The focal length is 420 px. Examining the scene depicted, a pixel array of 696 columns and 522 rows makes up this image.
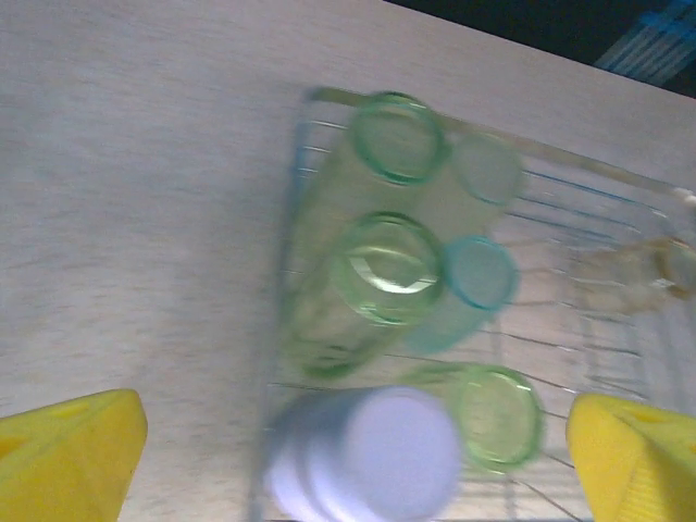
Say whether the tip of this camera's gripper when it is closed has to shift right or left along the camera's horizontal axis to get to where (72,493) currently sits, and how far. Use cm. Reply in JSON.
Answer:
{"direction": "left", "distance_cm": 4.9}

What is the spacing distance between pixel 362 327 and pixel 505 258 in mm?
127

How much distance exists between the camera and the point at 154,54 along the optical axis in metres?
0.405

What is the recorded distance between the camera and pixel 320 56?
1.546 feet

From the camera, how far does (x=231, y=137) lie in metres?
0.399

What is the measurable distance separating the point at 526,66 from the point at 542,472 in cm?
51.1

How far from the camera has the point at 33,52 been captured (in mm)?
367

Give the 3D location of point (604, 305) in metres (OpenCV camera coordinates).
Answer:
(0.287, 0.050, 0.470)

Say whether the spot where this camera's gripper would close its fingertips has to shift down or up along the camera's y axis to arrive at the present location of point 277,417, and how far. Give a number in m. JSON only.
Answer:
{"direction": "down", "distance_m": 0.085}

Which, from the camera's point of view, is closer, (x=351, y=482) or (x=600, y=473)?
(x=600, y=473)

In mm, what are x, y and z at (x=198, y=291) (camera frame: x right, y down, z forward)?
(-120, 25, 338)

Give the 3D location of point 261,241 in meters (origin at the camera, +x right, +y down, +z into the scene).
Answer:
(-0.075, -0.016, 0.370)

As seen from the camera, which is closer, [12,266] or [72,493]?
[72,493]

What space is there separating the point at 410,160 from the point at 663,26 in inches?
23.06

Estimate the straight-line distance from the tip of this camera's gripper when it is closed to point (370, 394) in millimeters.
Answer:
106

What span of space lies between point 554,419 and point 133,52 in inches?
20.85

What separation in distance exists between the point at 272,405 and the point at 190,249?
142 mm

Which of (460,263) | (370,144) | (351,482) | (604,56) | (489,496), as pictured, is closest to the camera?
(351,482)

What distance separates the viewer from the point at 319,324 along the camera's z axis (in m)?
0.246

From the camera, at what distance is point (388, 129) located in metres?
0.243

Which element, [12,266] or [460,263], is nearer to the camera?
[460,263]

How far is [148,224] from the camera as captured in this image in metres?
0.345

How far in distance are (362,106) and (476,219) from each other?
0.111m

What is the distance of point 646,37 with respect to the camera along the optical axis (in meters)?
0.593

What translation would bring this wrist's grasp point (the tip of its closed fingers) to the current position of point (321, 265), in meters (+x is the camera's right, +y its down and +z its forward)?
(-0.016, -0.031, 0.137)

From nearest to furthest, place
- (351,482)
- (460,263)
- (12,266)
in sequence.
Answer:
(351,482)
(460,263)
(12,266)

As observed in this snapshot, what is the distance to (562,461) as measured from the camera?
38.4 centimetres
